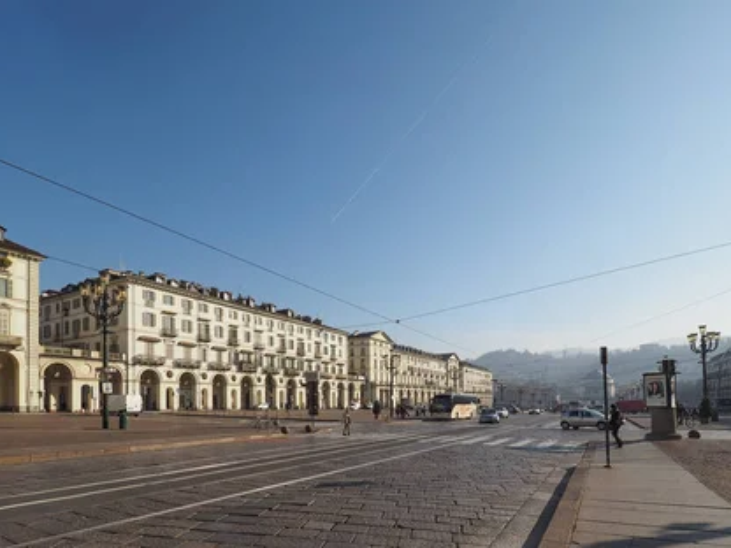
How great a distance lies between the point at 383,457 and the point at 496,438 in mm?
12507

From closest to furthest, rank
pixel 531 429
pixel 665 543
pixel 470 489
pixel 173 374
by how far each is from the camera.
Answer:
pixel 665 543 → pixel 470 489 → pixel 531 429 → pixel 173 374

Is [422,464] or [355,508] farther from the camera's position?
[422,464]

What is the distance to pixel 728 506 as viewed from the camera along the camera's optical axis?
949 centimetres

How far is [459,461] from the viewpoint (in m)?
18.2

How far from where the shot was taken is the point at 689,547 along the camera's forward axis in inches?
272

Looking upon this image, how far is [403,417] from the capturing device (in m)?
65.0

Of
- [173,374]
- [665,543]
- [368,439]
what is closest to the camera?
[665,543]

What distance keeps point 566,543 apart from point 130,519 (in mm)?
5382

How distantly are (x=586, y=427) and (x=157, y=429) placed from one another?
2611 centimetres

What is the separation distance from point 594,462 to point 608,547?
34.2 feet

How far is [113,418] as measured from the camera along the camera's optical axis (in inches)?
1796

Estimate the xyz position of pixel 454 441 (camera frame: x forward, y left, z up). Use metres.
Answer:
(27.49, -3.49, -6.63)

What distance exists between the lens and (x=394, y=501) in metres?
10.6

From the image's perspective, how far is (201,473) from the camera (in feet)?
48.2

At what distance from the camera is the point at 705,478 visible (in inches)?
518

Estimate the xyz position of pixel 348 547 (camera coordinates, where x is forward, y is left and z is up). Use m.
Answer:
(7.32, 0.18, -2.89)

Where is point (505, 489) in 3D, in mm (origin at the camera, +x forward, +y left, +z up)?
(12346, -2463, -3809)

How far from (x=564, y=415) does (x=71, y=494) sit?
125 feet

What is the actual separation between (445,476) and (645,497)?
4.71m

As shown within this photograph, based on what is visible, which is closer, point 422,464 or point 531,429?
point 422,464

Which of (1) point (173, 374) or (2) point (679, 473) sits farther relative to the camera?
(1) point (173, 374)

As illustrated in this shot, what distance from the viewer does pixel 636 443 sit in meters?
25.0
